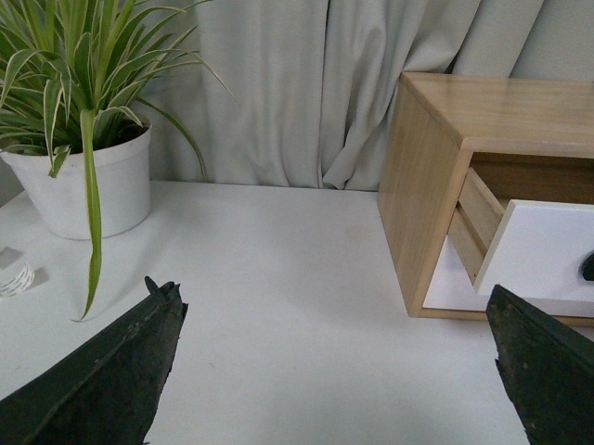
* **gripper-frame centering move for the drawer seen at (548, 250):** 0.16 m to the right; 0.07 m down
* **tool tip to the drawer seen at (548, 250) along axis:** 0.13 m
